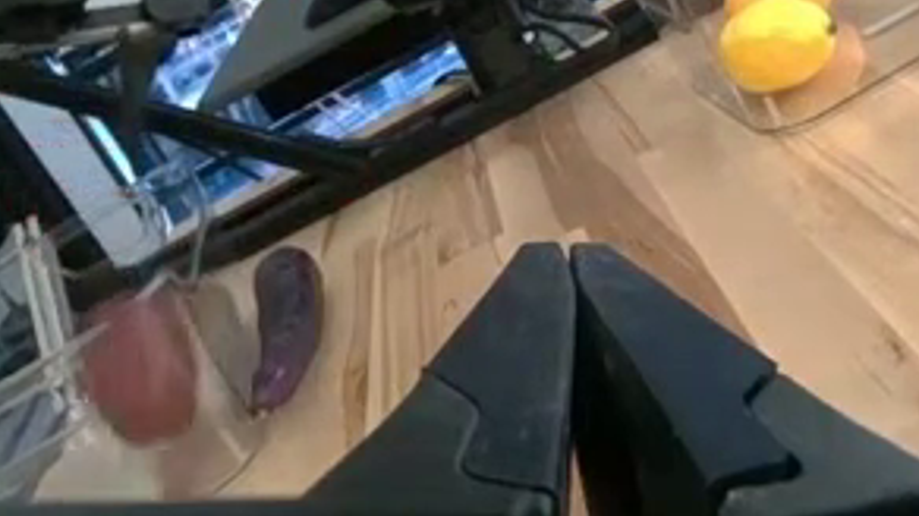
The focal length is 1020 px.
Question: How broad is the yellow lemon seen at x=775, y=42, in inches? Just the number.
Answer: 2.4

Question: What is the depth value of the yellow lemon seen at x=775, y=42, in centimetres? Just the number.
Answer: 53.7

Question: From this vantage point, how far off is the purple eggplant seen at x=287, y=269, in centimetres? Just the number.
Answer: 63.6

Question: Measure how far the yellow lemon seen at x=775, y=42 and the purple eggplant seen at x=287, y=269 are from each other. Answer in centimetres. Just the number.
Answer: 32.2

